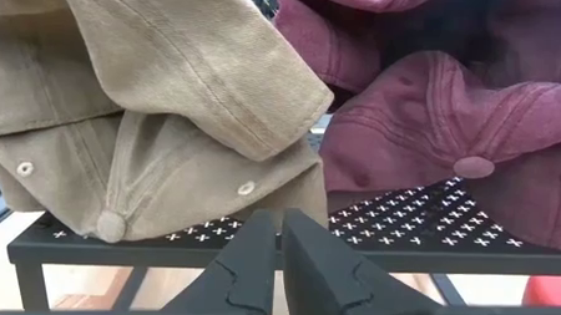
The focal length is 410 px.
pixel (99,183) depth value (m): 0.232
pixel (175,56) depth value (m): 0.179
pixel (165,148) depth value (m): 0.215
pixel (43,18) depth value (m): 0.205
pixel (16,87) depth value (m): 0.213
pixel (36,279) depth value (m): 0.229
